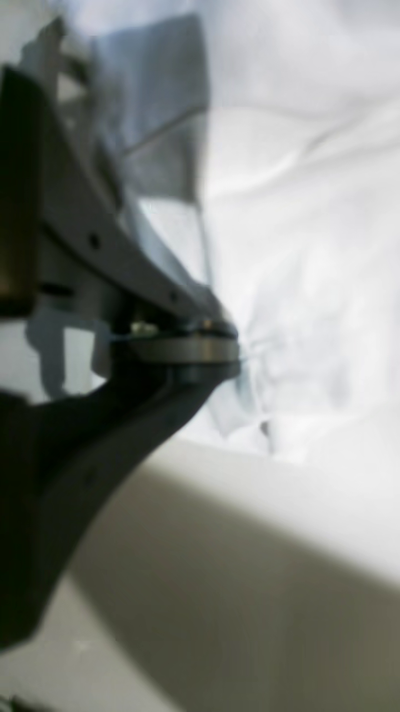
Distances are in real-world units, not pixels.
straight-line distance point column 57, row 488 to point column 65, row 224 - 0.054 m.
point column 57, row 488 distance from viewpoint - 0.061 m.
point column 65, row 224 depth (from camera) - 0.062 m.
